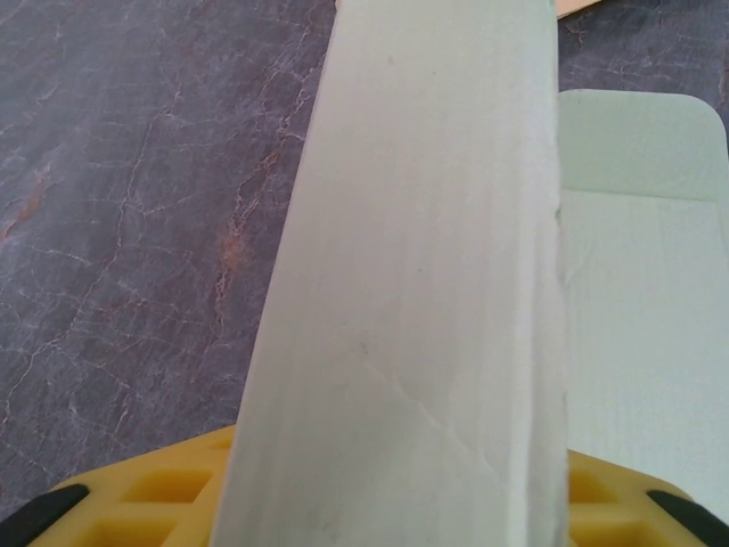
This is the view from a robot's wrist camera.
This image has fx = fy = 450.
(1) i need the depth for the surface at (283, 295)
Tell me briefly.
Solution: From the lens, the surface at (283, 295) is about 6.6 cm away.
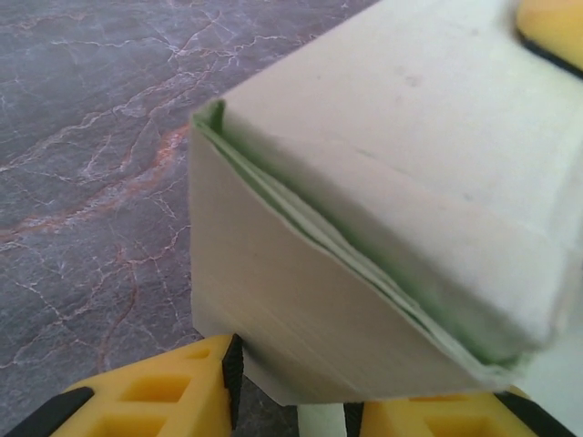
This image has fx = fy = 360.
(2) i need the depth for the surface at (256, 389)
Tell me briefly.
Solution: From the lens, the surface at (256, 389) is about 11.7 cm away.
